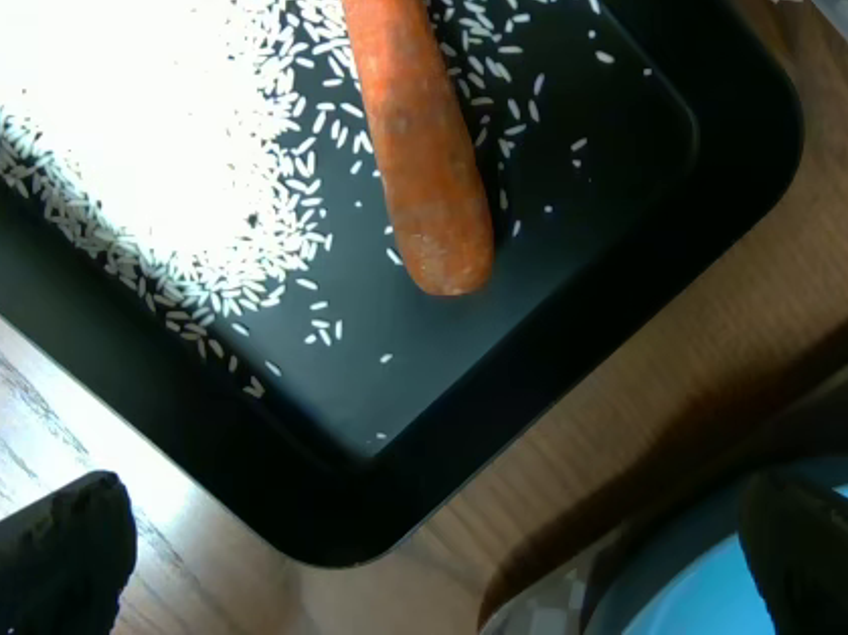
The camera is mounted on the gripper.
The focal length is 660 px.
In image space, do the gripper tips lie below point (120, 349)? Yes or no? Yes.
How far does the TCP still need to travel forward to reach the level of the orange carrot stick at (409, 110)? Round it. ~11 centimeters.
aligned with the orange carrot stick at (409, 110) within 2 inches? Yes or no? Yes.
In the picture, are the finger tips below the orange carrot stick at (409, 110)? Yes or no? Yes.
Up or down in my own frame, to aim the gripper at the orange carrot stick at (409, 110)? Up.
